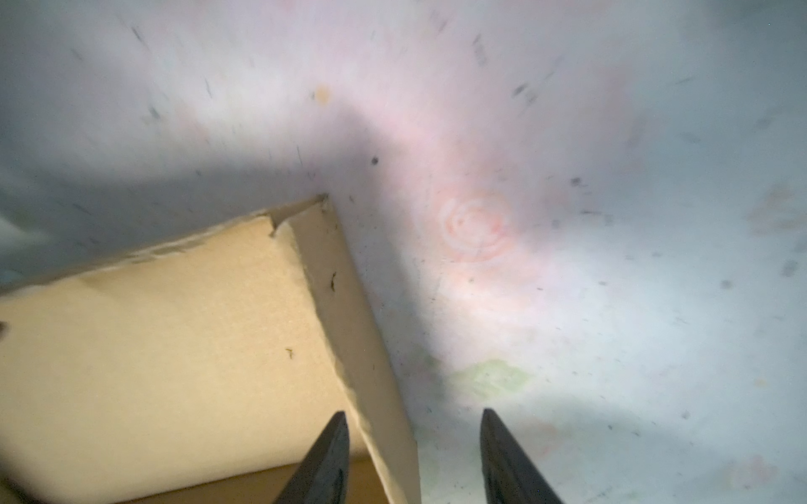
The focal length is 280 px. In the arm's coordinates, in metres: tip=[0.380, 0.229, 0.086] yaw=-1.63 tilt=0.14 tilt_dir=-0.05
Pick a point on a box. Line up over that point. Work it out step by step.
Box: pixel (183, 359)
Going straight down, the gripper lands at: (407, 318)
Error right in the picture ~ -0.131 m
Error up in the picture ~ -0.024 m
Picture right, in the arm's axes = (cos(yaw), sin(yaw)) = (cos(-1.63), sin(-1.63)) = (-0.059, -0.998)
Picture up, in the arm's axes = (-sin(yaw), cos(yaw)) = (0.998, -0.059)
Move = error right * picture right + error up * picture up = -0.131 * (-0.059, -0.998) + (-0.024) * (0.998, -0.059) = (-0.016, 0.132) m
Target = tip + move = (0.380, 0.229) + (-0.016, 0.132) = (0.364, 0.361) m
Distance to move = sqrt((-0.016)**2 + 0.132**2) = 0.133 m
Lined up before moving (within 0.02 m)? 0.133 >= 0.02, so no
